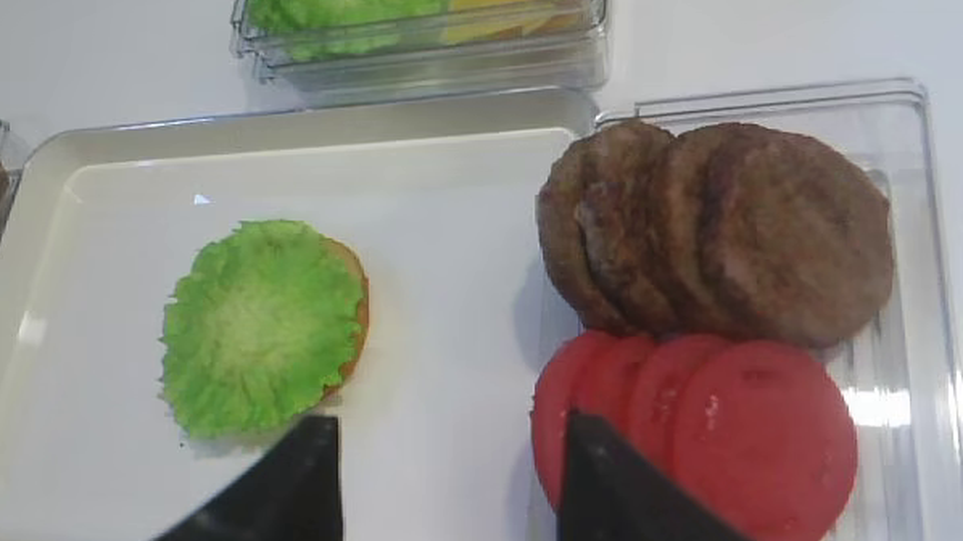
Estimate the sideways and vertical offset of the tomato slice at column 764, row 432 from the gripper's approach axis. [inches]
right 4.8in, down 3.4in
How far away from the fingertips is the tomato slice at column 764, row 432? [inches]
8.6in
